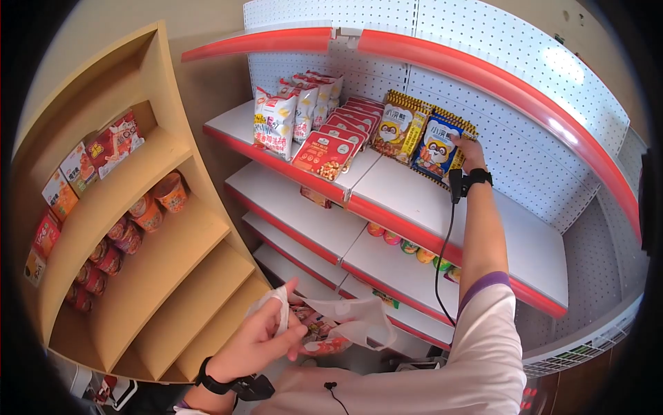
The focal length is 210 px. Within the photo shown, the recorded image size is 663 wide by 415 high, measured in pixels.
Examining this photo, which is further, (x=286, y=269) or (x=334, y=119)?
(x=286, y=269)

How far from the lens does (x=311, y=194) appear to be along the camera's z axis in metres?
0.836

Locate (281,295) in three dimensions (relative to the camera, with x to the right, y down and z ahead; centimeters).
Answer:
(-6.1, 11.1, 23.3)

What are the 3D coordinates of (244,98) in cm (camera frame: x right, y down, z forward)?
(-41.5, -49.4, 85.2)

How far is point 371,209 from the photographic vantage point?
44.5cm

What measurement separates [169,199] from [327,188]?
1.906ft

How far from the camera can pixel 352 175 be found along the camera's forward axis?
19.59 inches

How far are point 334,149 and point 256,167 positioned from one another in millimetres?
550

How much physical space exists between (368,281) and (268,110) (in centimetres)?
56.9

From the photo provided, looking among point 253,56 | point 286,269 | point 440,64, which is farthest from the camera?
point 286,269

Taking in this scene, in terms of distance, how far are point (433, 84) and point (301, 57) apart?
44.5 centimetres

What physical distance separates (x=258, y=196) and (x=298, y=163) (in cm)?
44.0

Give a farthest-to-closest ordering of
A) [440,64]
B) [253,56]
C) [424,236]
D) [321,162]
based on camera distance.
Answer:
[253,56] > [321,162] > [424,236] > [440,64]

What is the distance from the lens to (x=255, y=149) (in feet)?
1.895

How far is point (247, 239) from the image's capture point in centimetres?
130.9

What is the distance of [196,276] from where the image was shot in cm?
73.5

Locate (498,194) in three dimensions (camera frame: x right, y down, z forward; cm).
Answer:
(51.4, -2.9, 50.8)

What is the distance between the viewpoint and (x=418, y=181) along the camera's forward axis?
500 millimetres

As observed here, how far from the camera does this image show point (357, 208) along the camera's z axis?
45.8cm

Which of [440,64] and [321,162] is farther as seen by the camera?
[321,162]

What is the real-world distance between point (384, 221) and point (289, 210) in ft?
1.645

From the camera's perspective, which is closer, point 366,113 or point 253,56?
point 366,113

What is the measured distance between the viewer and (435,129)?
466mm
